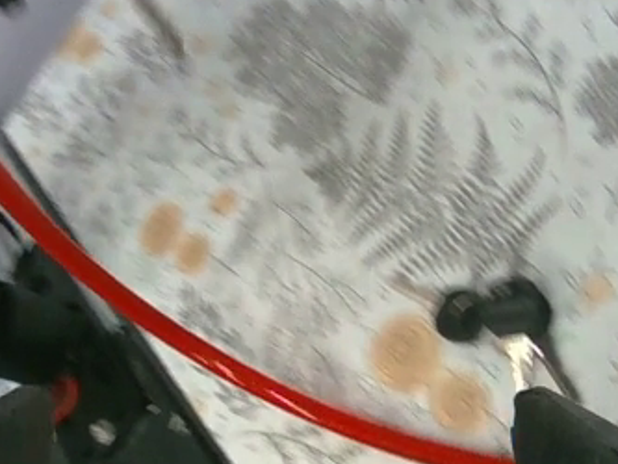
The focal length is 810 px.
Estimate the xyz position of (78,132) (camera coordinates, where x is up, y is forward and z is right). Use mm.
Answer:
(78, 648, -185)

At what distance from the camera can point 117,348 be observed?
522 mm

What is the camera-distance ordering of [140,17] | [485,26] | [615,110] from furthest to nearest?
[140,17] → [485,26] → [615,110]

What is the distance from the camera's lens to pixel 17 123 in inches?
27.88

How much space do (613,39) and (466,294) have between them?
0.14 meters

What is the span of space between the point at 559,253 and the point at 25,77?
0.57 m

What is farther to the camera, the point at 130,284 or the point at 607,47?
the point at 130,284

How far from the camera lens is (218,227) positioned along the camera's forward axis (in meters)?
0.52

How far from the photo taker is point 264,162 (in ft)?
1.68

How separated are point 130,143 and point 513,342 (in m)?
0.34

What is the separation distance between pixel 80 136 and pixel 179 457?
0.29 meters

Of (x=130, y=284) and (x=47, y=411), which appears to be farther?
(x=130, y=284)

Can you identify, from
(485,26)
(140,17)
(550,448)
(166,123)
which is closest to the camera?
(550,448)

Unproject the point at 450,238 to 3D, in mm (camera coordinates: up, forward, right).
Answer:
(-4, 414, 71)

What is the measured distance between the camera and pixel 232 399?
45.5cm

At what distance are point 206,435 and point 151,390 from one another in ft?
0.16

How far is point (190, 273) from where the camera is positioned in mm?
514

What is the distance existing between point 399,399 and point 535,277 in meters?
0.09

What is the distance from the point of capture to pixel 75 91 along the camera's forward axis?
26.42 inches

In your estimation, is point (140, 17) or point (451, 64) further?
point (140, 17)

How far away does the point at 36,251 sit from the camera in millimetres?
595

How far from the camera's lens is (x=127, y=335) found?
0.53 m

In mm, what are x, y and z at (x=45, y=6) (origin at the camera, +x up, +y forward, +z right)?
(203, 741, -240)
